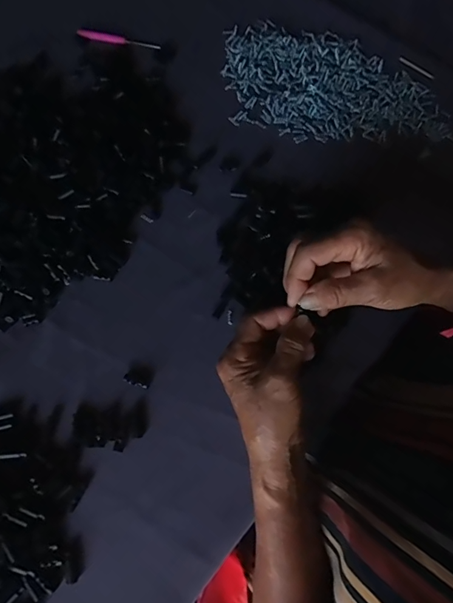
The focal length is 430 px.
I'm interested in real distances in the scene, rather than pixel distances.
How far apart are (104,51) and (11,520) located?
505 millimetres

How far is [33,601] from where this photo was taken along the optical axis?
1.138 ft

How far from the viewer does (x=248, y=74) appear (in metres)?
0.498

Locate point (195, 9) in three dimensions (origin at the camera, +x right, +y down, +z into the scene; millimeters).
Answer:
(-38, -359, 528)

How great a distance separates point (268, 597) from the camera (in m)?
0.301

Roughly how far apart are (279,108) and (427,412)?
35.3 cm

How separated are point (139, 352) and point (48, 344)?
8.9 centimetres

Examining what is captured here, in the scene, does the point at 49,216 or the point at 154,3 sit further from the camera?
the point at 154,3

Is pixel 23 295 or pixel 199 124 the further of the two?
pixel 199 124

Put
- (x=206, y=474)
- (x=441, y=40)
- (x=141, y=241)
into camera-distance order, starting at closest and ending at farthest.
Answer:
1. (x=206, y=474)
2. (x=141, y=241)
3. (x=441, y=40)

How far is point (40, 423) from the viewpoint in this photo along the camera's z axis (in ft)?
1.271

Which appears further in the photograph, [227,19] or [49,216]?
[227,19]

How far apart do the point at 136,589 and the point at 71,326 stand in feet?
0.767

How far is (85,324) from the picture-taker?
0.417 m

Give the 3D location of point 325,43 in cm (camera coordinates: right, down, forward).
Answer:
(11.7, -30.3, 50.5)

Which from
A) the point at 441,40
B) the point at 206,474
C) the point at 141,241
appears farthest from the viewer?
the point at 441,40

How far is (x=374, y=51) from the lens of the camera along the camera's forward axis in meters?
0.504

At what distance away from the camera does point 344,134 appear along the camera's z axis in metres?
0.476

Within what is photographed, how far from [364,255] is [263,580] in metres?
0.242

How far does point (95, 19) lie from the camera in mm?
535

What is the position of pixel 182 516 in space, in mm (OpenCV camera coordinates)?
(-38, 184, 367)

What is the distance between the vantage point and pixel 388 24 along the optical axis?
0.514 meters

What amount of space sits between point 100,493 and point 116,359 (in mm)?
116
